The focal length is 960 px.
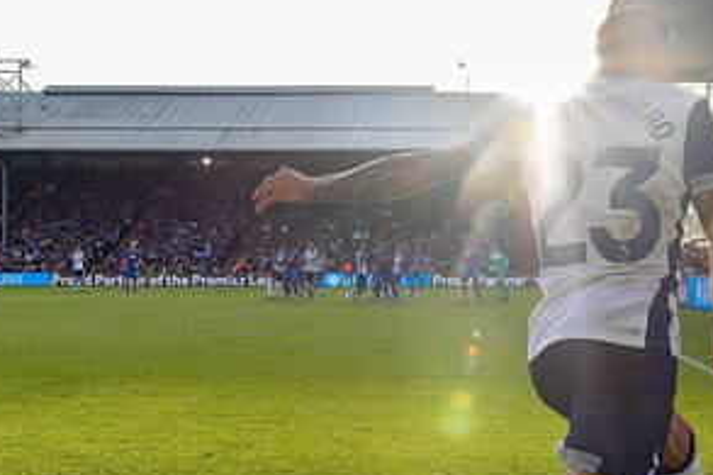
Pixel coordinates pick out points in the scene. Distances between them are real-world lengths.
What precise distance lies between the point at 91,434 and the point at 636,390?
6116 millimetres

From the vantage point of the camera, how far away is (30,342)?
16.6 metres

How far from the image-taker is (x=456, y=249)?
172 ft

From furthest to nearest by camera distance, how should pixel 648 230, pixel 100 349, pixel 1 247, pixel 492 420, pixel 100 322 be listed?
pixel 1 247
pixel 100 322
pixel 100 349
pixel 492 420
pixel 648 230

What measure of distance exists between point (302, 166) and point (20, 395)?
43000 millimetres

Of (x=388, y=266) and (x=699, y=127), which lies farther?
(x=388, y=266)

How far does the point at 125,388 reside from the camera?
420 inches

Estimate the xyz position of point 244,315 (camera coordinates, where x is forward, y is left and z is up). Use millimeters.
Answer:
(24040, 2632, -1895)

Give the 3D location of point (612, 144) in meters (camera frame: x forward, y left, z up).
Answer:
(2.71, -0.74, 0.27)

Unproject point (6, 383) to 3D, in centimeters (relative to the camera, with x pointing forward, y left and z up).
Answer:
(1121, 376, -160)

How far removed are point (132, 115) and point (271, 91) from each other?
9801 mm

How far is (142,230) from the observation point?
5583 centimetres

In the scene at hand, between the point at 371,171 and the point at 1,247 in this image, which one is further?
the point at 1,247

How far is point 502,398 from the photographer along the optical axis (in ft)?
31.3

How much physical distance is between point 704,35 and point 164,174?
108ft

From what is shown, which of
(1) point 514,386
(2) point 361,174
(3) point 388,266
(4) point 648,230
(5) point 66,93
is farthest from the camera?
(5) point 66,93

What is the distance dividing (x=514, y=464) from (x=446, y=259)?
152 ft

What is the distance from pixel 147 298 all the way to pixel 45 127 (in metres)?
25.2

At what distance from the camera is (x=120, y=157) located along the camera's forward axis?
57.7 metres

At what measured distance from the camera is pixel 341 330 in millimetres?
19035

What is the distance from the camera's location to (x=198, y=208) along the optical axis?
187 ft

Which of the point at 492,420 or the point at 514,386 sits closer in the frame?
the point at 492,420

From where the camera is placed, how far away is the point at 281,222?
2208 inches
